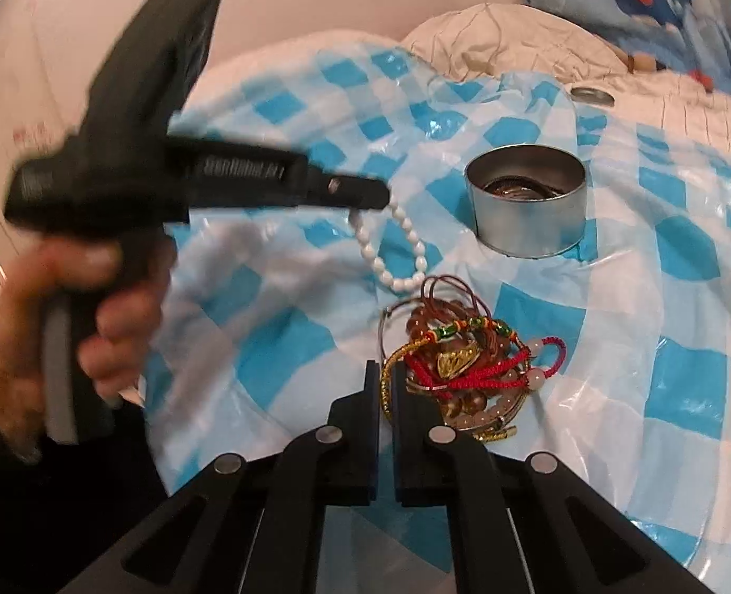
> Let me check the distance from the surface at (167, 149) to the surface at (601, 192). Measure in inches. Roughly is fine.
12
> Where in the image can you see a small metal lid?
(592, 94)
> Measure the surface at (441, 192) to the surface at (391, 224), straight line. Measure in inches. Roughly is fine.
3
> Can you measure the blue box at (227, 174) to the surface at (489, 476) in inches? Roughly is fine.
blue box not visible
